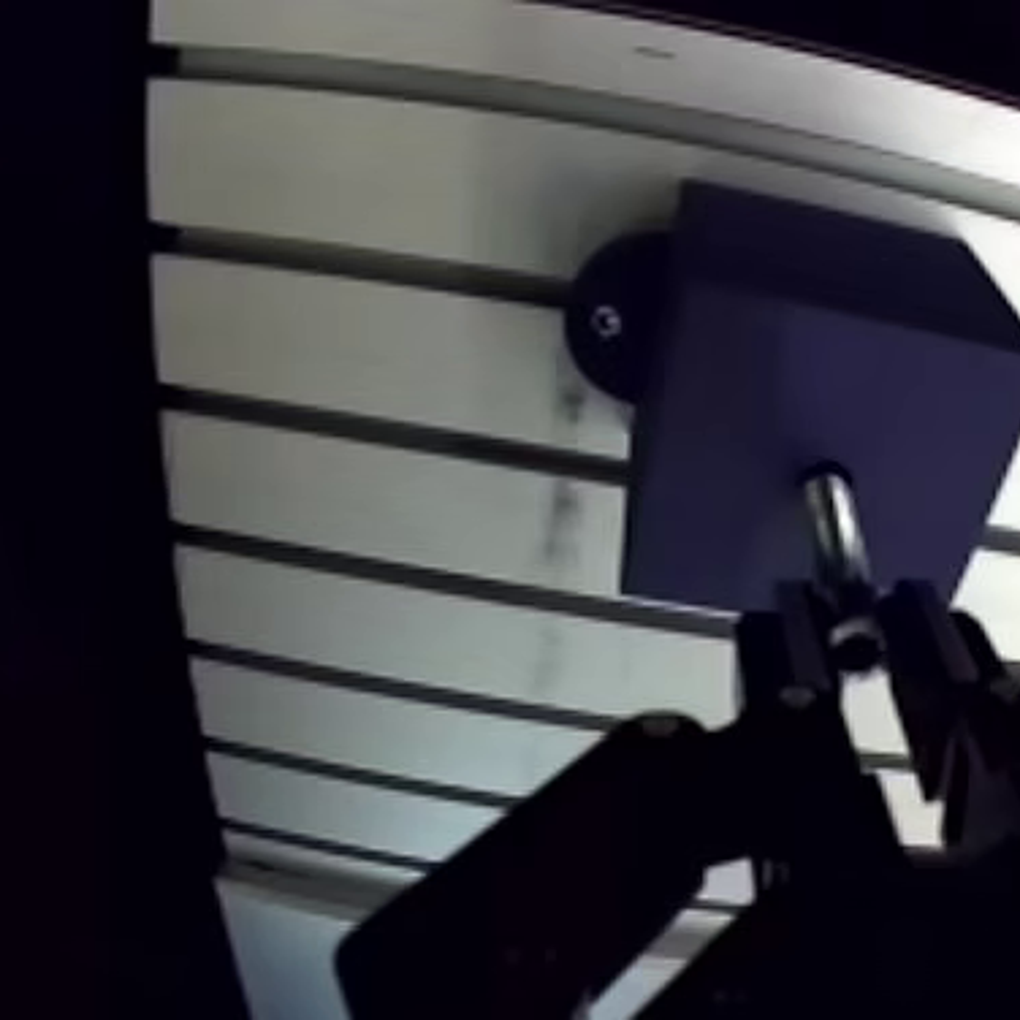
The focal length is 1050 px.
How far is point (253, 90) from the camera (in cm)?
23.1
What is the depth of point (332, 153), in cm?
24.1
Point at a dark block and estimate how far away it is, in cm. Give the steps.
Position in the image: (850, 356)
Edges: (653, 386), (1006, 460)
Apparent size = √((1006 − 653)² + (460 − 386)²) = 361 px
True size ≈ 7.4 cm
Depth = focal length × true size ÷ apparent size = 1050 × 7.4 ÷ 361 = 21.5 cm
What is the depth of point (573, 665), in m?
0.34
